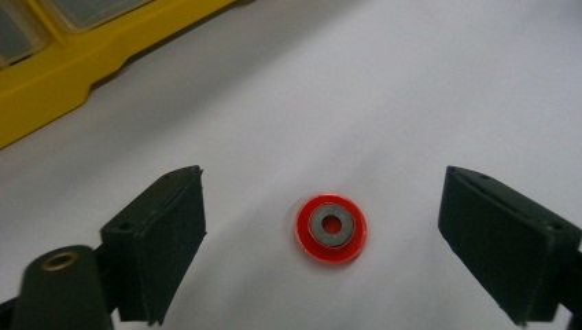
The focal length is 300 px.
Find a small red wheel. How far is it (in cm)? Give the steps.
Position in the image: (330, 224)
Opposite edges: (295, 228), (365, 228)
Size in pixels = 365 - 295 = 70 px
True size ≈ 2.8 cm
Depth = focal length · true size / size in pixels = 300 · 2.8 / 70 = 12.0 cm
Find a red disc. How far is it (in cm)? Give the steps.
Position in the image: (338, 255)
Opposite edges: (295, 228), (365, 228)
Size in pixels = 365 - 295 = 70 px
True size ≈ 2.8 cm
Depth = focal length · true size / size in pixels = 300 · 2.8 / 70 = 12.0 cm
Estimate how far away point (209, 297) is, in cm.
11.2
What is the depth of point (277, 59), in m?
0.177
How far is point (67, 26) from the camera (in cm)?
14.0
